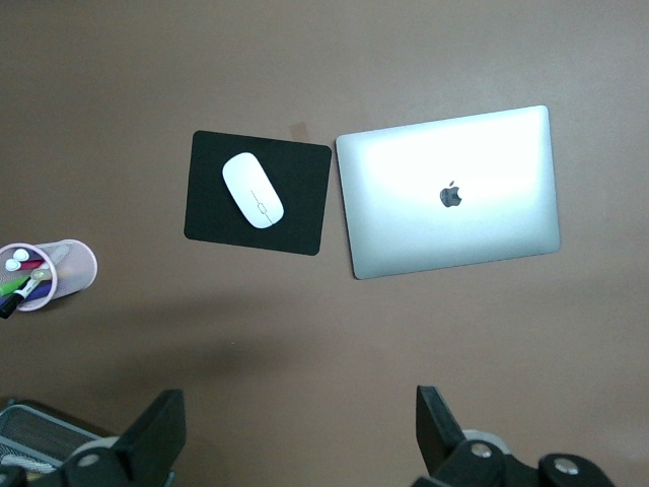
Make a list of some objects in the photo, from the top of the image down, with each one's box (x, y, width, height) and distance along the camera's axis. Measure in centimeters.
1. silver laptop: [337, 106, 223, 173], 56.2 cm
2. black mouse pad: [185, 131, 147, 125], 57.4 cm
3. white computer mouse: [222, 152, 62, 77], 55.6 cm
4. white mesh pen holder: [0, 239, 97, 72], 56.0 cm
5. marker pen: [12, 249, 30, 13], 48.2 cm
6. marker pen: [5, 259, 40, 13], 47.7 cm
7. marker pen: [0, 276, 29, 20], 50.1 cm
8. marker pen: [0, 277, 41, 42], 49.7 cm
9. marker pen: [0, 281, 52, 25], 52.6 cm

